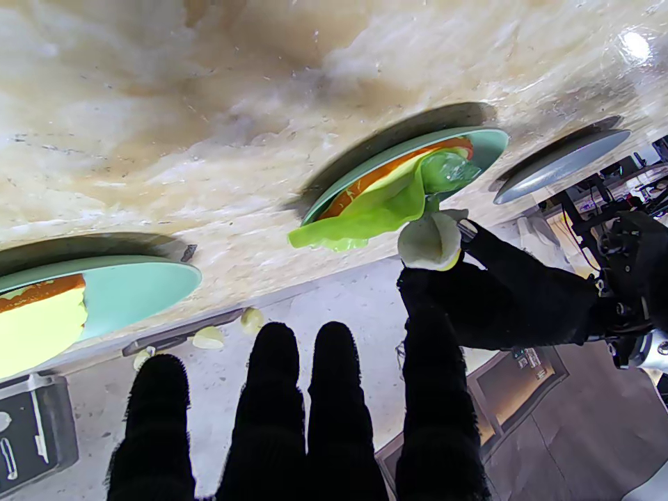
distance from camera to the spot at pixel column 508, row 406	0.830 m.
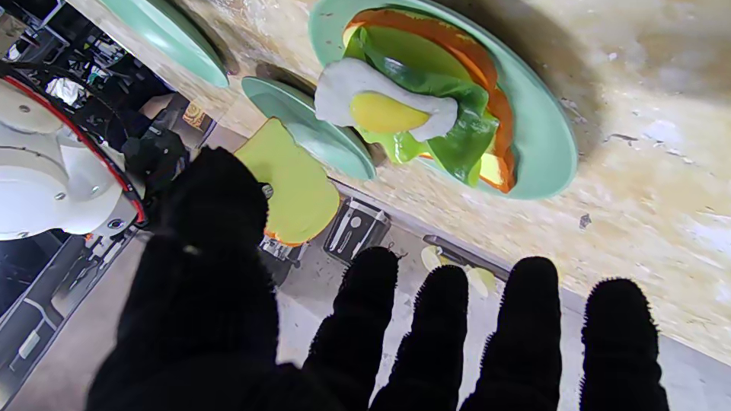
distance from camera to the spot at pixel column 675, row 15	0.137 m.
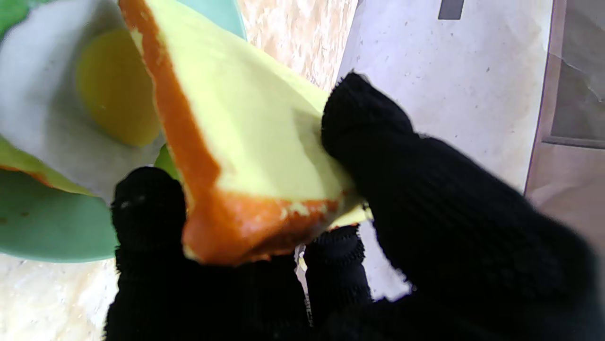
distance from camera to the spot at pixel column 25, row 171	0.100 m.
